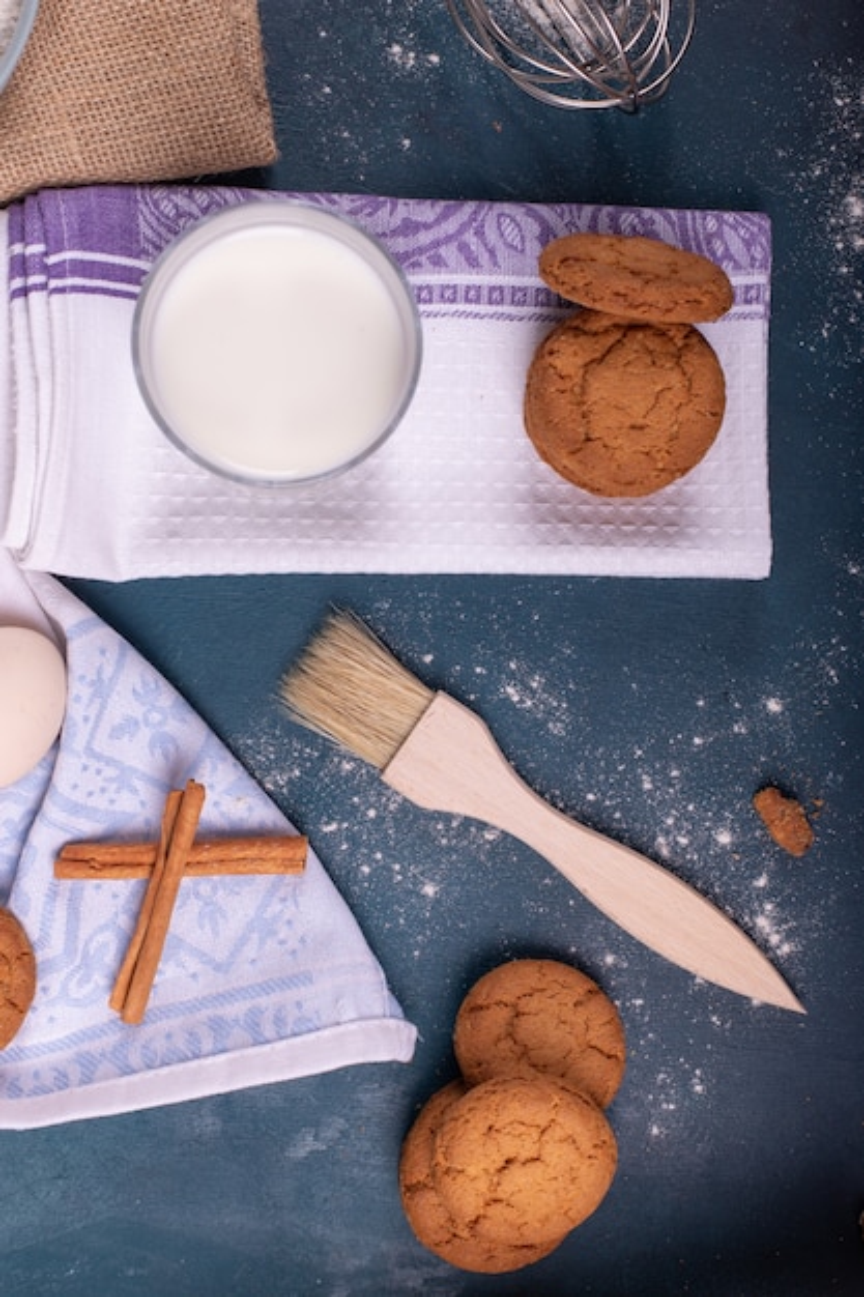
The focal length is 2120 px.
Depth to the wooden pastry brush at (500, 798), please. around 68.3 cm
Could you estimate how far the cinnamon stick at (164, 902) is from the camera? around 66.5 cm
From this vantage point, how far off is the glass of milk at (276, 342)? around 62.1 cm
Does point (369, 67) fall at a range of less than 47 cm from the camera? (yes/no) no
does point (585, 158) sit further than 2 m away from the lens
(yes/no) no
